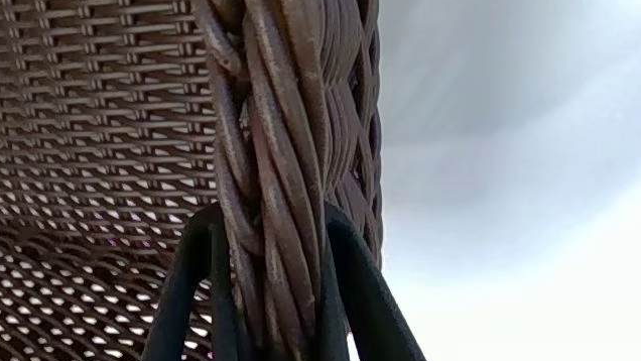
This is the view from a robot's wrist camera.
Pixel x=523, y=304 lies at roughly 27.0 cm from the camera.
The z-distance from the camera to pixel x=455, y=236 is 27.0 cm.
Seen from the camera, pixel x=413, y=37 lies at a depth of 25.1 cm.
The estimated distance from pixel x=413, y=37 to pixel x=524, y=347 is 13.1 cm.
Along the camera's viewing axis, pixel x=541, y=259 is 26.2 cm out.
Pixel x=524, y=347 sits 27.6 cm from the camera.
